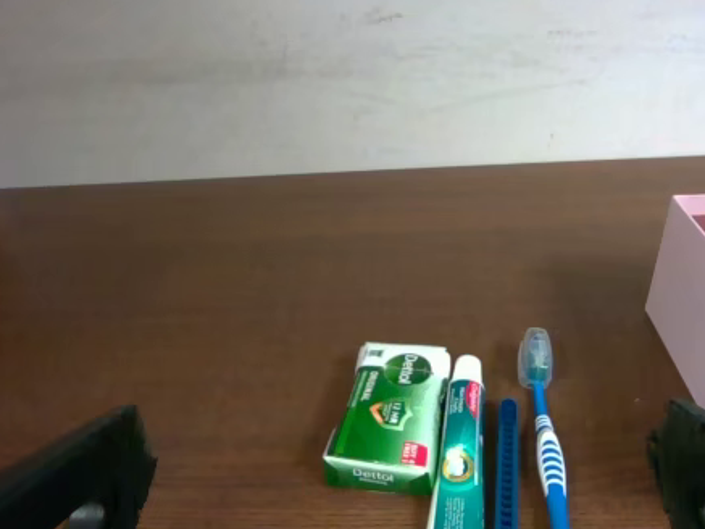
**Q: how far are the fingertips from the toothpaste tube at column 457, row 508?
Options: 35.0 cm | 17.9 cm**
17.9 cm

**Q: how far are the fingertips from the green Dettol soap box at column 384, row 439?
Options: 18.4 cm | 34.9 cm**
18.4 cm

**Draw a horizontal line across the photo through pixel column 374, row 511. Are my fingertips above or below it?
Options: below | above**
above

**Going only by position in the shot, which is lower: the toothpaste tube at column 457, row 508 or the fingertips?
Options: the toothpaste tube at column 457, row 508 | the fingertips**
the toothpaste tube at column 457, row 508

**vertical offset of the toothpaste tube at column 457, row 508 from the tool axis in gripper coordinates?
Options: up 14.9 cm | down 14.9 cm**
down 14.9 cm

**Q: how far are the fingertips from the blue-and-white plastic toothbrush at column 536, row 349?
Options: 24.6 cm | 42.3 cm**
24.6 cm

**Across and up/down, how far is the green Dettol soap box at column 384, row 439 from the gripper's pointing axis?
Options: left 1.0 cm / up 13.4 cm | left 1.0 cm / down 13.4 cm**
left 1.0 cm / down 13.4 cm

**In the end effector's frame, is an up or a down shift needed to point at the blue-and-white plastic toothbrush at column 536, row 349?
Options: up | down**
down

